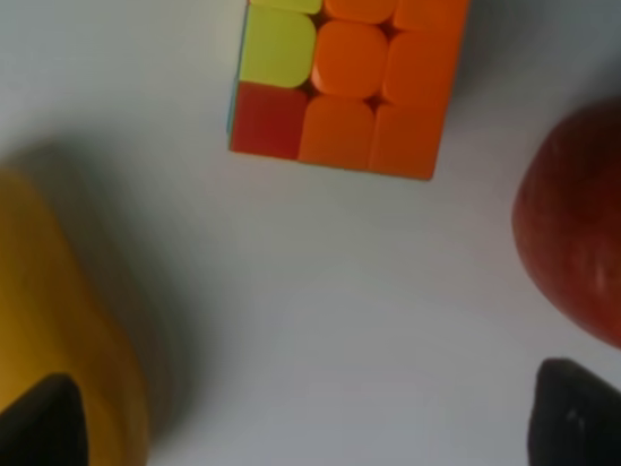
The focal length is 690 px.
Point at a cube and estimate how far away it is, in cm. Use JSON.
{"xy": [351, 59], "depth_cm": 17.9}
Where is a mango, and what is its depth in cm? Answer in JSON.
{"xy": [13, 326], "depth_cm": 19.6}
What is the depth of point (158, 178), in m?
0.24
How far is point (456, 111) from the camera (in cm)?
24.1
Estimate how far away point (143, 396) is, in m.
0.22
